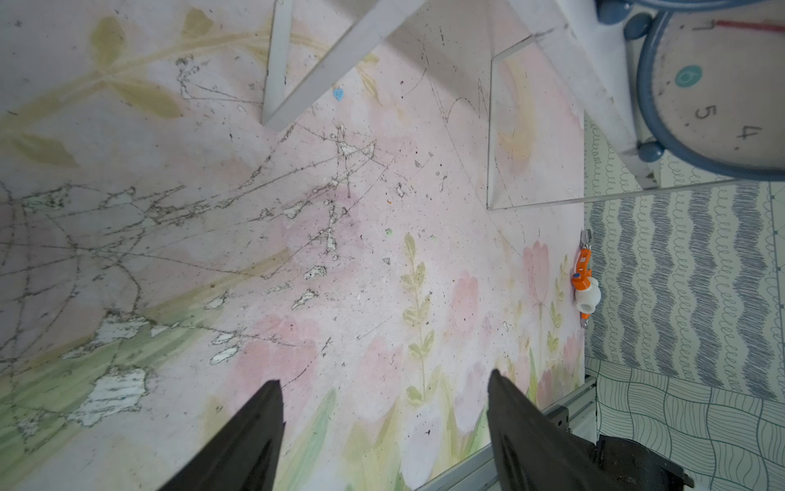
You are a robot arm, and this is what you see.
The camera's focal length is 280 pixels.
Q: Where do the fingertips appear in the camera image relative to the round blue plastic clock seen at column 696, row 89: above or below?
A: Below
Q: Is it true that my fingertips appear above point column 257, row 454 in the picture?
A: Yes
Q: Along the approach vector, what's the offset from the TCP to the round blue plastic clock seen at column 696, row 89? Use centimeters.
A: About 11 centimeters
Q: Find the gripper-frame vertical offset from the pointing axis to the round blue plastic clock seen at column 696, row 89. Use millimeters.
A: 88 millimeters up
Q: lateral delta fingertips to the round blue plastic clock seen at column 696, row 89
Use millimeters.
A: 168 millimeters to the right
